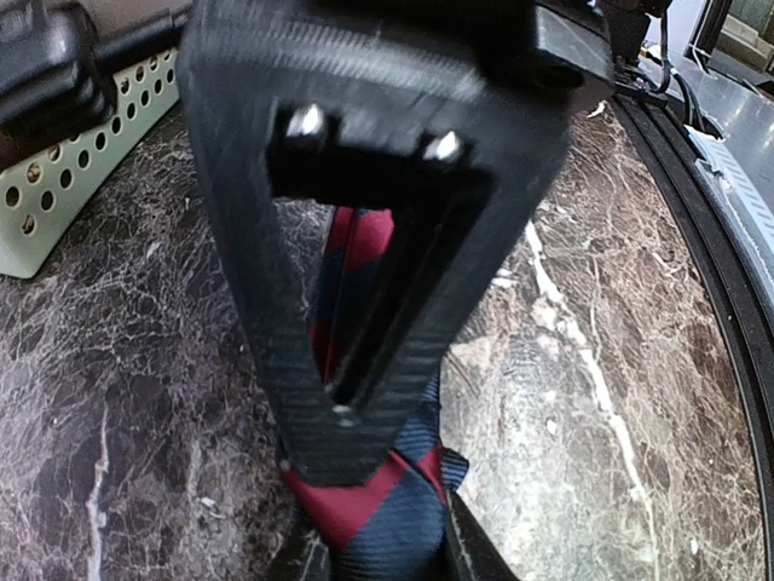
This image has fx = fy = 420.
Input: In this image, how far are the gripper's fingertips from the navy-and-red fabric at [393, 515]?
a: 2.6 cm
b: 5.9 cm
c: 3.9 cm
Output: a
